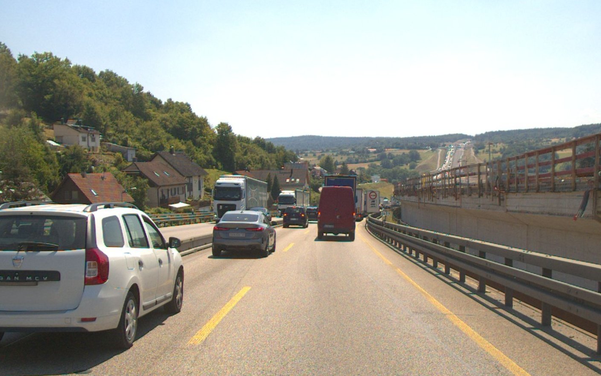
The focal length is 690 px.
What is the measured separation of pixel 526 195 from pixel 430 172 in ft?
82.4

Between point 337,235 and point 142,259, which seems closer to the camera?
point 142,259

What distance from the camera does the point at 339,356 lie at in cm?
728

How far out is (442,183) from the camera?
1841 inches

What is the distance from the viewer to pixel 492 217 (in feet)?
120

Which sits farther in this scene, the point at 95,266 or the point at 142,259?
the point at 142,259

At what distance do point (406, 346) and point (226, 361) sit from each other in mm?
2121

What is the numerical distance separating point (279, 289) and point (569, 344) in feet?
20.8

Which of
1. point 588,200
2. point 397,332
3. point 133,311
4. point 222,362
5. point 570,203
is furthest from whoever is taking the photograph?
point 570,203

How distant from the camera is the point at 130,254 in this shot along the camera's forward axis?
7.56 meters

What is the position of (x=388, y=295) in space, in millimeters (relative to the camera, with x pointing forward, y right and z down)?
(12613, 1617, 1887)

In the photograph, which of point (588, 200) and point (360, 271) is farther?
point (588, 200)

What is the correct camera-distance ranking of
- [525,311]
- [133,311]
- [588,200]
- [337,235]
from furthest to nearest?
[337,235], [588,200], [525,311], [133,311]

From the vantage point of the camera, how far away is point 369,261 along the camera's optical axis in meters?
21.8

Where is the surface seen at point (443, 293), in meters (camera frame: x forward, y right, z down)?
(13.06, 2.73, 1.92)

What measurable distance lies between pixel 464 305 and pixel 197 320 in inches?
178

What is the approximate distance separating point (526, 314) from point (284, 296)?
4.20 m

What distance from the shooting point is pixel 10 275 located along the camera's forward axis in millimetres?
6199

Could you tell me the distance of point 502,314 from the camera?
10519 mm

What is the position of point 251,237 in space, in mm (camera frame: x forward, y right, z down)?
(21214, -1500, 1464)

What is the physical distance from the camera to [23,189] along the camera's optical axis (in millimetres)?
76692

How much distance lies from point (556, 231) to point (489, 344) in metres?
20.9

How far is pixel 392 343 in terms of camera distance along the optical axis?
8091 millimetres
